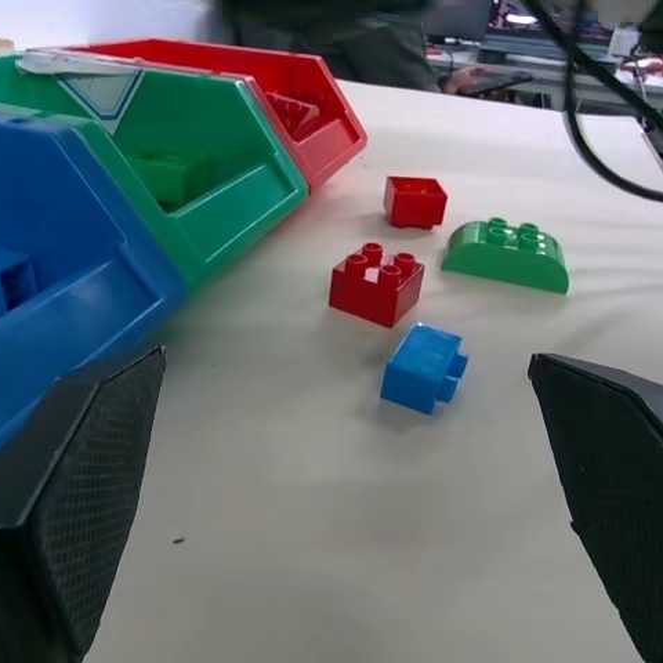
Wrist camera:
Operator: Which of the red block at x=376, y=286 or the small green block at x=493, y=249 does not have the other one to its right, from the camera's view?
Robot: the small green block
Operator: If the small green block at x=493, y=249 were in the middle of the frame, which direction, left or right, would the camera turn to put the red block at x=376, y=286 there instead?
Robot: left
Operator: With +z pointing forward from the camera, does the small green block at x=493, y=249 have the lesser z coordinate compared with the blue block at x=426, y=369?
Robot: no
